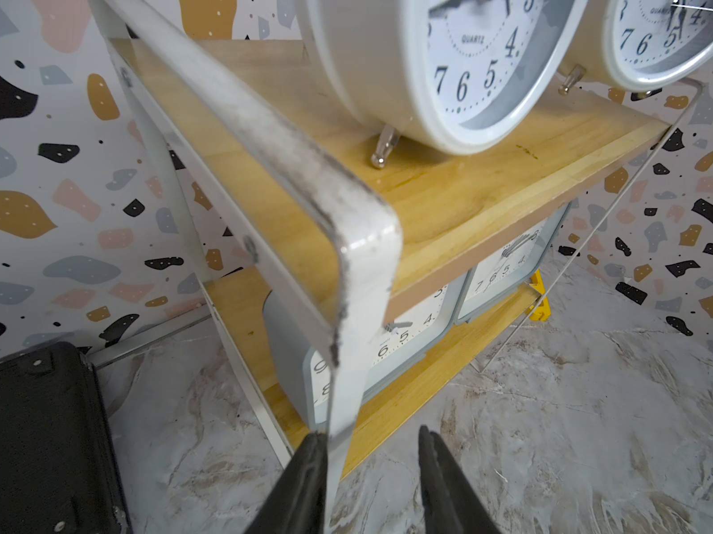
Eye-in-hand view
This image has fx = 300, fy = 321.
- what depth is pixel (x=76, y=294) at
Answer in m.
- around 0.362 m
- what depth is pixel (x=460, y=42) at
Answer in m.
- around 0.089 m
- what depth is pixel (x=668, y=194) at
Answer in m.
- around 0.527 m
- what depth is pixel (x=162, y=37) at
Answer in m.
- around 0.089 m
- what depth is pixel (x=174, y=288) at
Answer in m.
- around 0.434 m
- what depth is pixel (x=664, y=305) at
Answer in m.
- around 0.586 m
